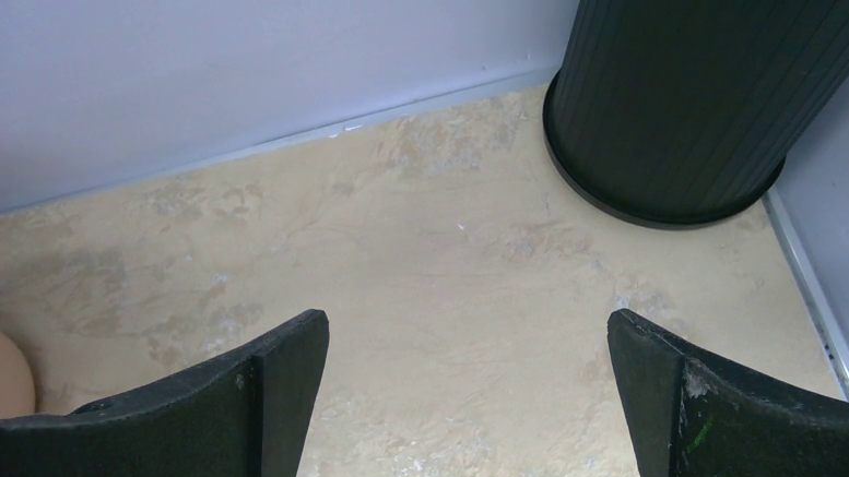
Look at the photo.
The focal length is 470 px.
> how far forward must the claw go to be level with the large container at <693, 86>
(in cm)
20.6
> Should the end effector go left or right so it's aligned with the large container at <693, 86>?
right
